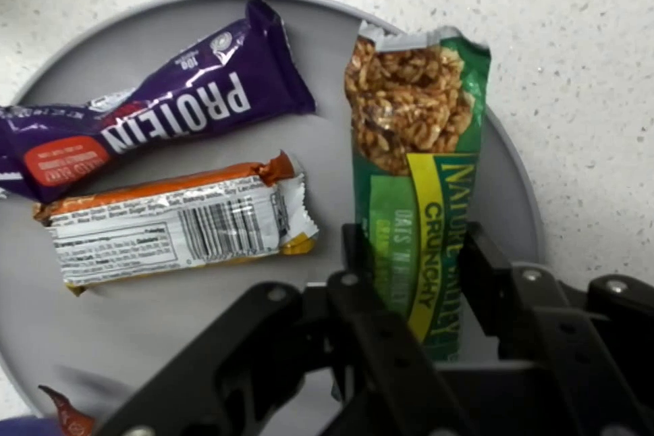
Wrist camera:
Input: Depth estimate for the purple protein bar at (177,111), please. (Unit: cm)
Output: Approximately 19.2 cm.
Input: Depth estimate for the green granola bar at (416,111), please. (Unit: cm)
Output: Approximately 14.2 cm.
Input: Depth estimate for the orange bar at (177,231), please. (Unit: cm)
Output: Approximately 20.7 cm.
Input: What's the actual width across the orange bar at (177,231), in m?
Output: Roughly 0.039 m.
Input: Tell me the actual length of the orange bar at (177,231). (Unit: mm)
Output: It's 111 mm long.
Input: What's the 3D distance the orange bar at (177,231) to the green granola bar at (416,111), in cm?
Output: About 11.6 cm, straight-line.
